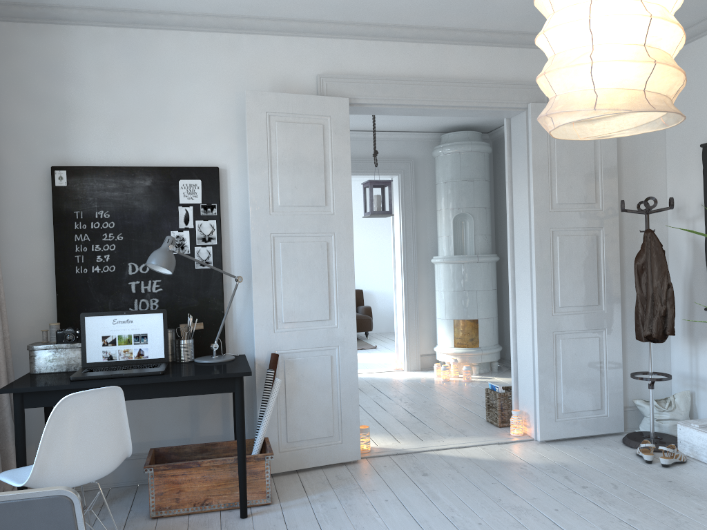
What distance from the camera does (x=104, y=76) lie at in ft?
12.0

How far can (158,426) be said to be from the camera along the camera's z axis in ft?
12.3

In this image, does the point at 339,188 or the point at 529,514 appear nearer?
the point at 529,514

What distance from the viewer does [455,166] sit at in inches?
269

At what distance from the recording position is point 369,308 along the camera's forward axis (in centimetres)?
1047

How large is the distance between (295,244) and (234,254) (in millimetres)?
397

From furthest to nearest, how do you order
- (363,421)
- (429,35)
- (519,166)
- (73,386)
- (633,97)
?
(363,421) > (519,166) > (429,35) > (73,386) > (633,97)

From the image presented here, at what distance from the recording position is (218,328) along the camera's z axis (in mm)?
3757

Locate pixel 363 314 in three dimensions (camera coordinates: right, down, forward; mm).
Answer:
(171, 651, 10455)

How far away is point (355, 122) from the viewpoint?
6596 millimetres

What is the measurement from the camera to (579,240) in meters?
4.28

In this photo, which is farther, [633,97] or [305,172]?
[305,172]

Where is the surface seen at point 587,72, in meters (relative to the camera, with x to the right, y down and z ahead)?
(0.52, -0.46, 1.37)

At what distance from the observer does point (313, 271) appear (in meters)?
3.83

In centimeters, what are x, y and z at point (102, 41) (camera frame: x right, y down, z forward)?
(-149, -140, 364)

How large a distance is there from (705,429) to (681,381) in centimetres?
78

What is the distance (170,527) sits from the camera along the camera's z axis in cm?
306

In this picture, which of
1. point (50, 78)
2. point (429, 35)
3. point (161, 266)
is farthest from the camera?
point (429, 35)

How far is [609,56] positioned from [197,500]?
2857 millimetres

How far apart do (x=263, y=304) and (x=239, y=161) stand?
92 centimetres

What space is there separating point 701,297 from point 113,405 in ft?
12.6

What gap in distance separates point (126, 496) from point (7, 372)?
3.16 feet
